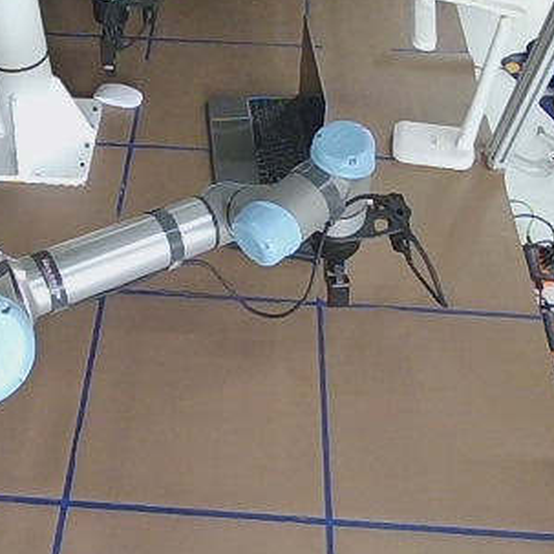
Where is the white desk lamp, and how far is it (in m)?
(417, 145), 1.451 m
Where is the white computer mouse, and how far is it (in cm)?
(123, 95), 154.7 cm
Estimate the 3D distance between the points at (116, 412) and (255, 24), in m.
1.160
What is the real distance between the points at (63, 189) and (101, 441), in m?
0.575
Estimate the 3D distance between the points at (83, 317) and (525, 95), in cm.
93.6
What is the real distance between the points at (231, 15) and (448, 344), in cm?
108.4
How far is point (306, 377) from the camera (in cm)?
115.0
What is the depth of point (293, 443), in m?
1.078
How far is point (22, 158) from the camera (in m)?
1.396
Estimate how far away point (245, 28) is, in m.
1.741
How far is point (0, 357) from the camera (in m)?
0.638
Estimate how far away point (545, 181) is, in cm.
156.7
